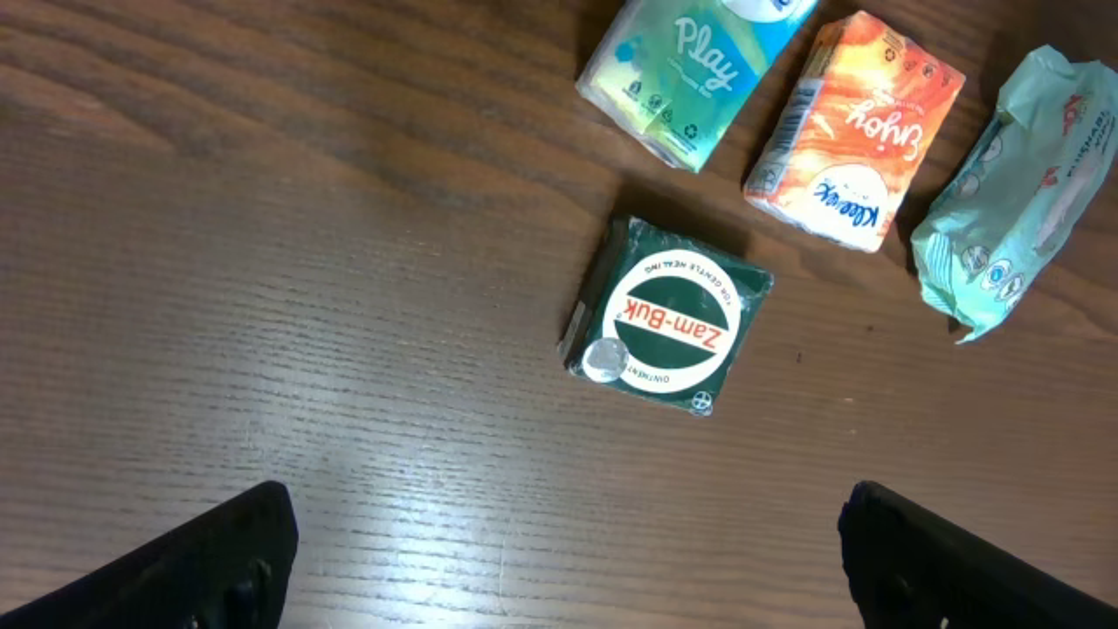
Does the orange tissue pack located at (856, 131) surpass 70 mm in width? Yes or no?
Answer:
no
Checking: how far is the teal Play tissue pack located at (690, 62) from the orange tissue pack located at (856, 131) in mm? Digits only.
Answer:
70
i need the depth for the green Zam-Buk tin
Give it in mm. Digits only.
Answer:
208
